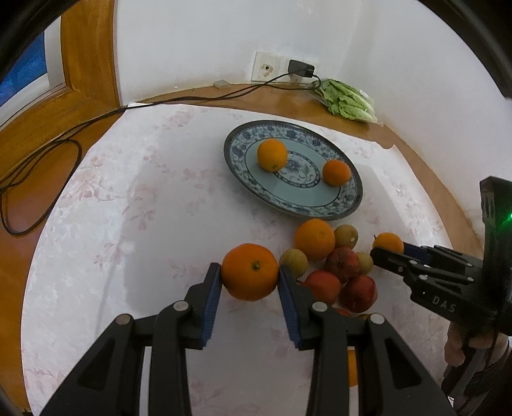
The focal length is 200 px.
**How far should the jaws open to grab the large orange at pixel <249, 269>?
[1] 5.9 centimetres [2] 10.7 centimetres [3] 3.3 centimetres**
3

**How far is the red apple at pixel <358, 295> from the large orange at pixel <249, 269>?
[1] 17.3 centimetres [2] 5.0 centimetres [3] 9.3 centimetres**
3

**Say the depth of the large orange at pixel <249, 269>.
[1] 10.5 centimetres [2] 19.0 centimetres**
1

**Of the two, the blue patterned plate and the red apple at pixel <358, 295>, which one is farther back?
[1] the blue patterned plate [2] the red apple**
1

